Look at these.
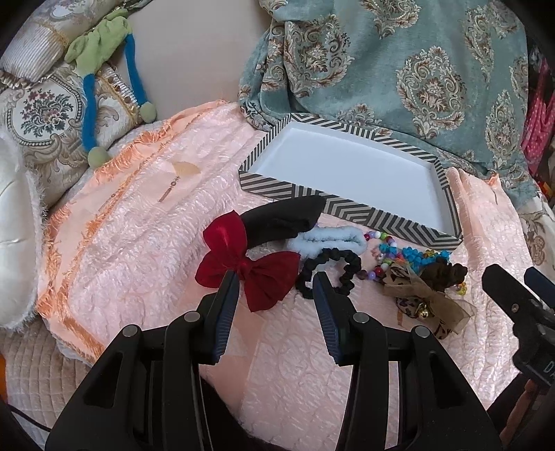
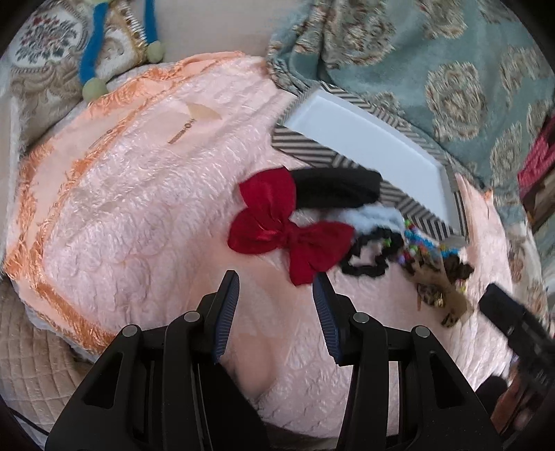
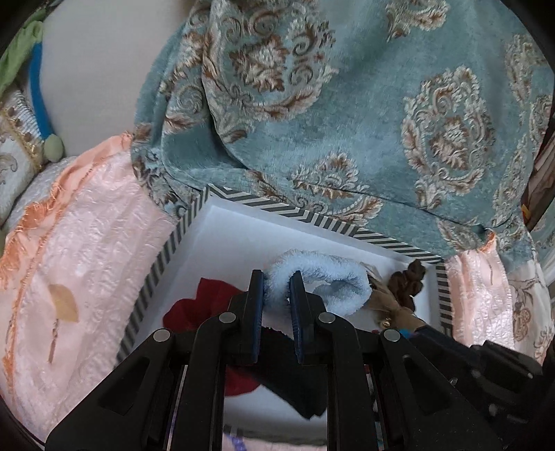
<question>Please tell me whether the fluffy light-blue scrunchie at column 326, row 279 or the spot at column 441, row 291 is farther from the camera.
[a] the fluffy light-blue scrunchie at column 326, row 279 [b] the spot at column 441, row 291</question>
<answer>b</answer>
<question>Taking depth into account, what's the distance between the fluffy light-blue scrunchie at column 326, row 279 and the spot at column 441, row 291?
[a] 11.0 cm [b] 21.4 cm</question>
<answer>b</answer>
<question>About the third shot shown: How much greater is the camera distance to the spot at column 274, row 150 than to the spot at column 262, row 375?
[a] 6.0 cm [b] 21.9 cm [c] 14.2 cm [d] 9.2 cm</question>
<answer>c</answer>
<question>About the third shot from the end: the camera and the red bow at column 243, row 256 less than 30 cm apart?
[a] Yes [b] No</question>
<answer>a</answer>
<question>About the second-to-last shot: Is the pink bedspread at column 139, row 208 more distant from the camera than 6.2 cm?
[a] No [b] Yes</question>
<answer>b</answer>
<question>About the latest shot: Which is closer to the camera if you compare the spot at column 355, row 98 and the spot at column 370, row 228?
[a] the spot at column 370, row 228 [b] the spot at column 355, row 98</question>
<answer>b</answer>
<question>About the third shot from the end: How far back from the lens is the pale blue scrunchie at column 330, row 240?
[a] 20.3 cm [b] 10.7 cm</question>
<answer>a</answer>
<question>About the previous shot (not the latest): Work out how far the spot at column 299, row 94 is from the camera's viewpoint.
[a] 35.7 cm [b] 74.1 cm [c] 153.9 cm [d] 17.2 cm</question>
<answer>a</answer>
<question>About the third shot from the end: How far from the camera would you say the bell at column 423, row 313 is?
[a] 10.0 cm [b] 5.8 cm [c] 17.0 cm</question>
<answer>c</answer>
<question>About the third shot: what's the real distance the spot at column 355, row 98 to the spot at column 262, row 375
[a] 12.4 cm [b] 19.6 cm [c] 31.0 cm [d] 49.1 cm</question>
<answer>c</answer>
